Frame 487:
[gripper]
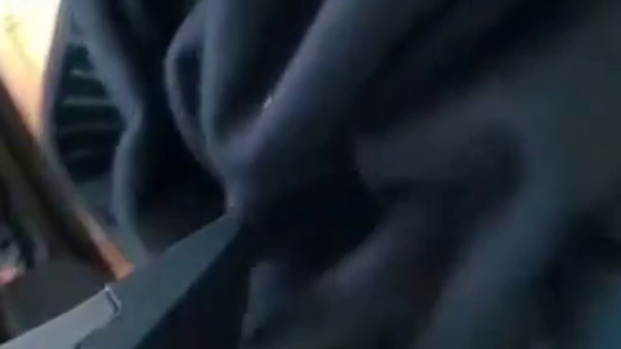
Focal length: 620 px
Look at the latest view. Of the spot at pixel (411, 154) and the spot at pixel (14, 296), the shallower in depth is the spot at pixel (411, 154).
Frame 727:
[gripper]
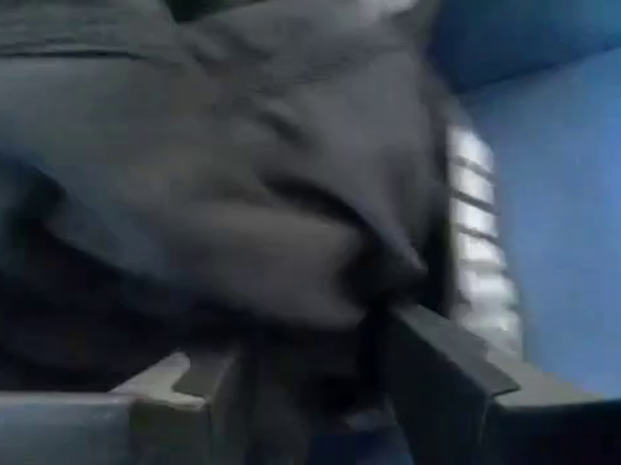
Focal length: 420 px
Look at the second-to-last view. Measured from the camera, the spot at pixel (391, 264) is 99 millimetres away.
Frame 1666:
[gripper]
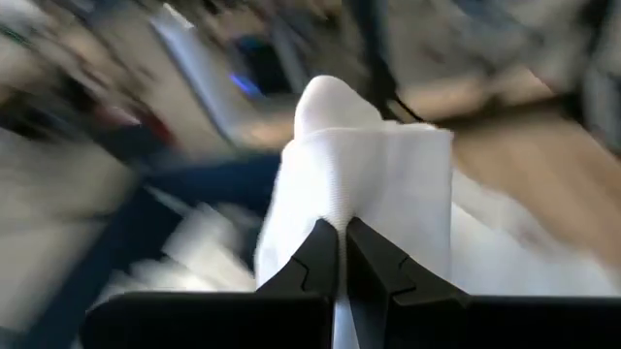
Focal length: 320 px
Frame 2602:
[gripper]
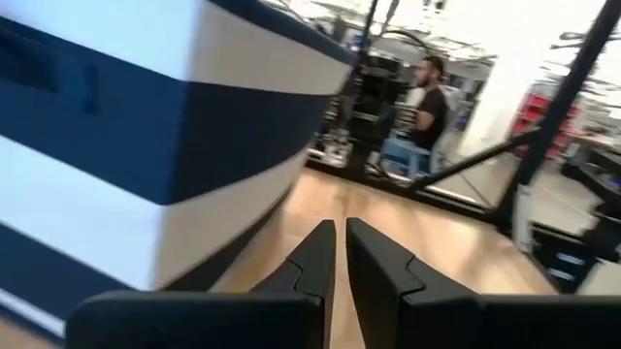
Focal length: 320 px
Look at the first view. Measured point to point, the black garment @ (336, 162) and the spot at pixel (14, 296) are 167 millimetres apart.
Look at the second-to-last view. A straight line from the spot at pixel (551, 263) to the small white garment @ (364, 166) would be 416 millimetres long.
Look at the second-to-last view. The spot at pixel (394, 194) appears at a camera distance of 127 millimetres.
